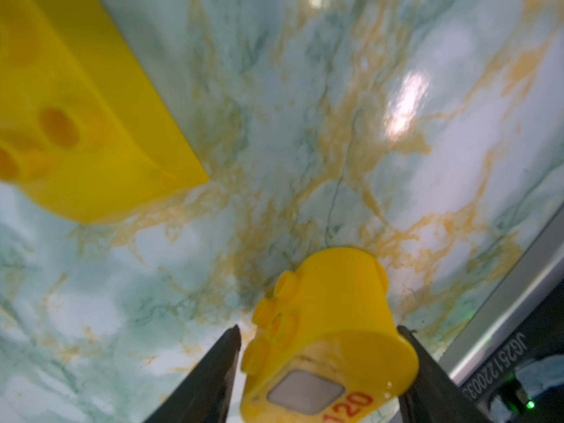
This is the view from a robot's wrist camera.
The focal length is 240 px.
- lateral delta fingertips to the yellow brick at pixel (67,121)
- 48 millimeters left
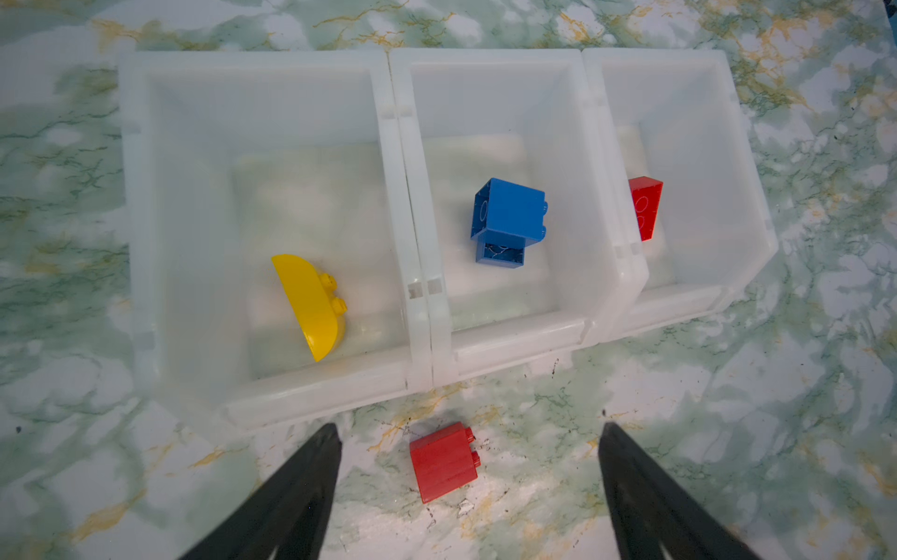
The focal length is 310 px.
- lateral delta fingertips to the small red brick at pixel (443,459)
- 14 millimeters left
